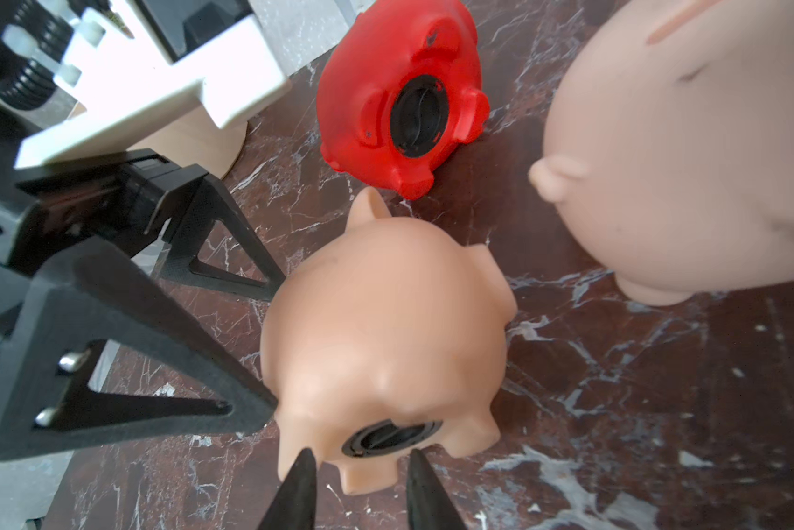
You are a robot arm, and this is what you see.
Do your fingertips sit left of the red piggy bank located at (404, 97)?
Yes

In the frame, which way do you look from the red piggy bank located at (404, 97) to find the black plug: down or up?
Down

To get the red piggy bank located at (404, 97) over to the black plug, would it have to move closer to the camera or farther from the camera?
Closer

